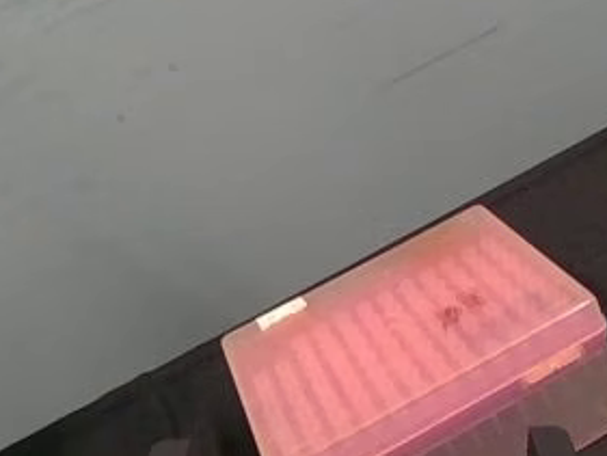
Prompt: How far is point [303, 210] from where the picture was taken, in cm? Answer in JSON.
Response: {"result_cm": 68.3}

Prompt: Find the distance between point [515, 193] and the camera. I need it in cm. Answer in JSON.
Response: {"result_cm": 43.9}

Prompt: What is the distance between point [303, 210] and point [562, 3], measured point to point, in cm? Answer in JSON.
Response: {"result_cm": 27.0}

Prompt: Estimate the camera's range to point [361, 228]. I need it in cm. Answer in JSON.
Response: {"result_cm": 70.3}

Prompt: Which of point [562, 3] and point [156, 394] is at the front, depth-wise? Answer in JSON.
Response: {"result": "point [156, 394]"}

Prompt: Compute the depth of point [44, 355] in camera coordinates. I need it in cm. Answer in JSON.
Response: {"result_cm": 66.9}

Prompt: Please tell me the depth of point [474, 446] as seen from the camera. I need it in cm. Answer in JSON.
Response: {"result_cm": 27.8}

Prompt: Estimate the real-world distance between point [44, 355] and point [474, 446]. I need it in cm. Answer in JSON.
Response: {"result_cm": 46.5}

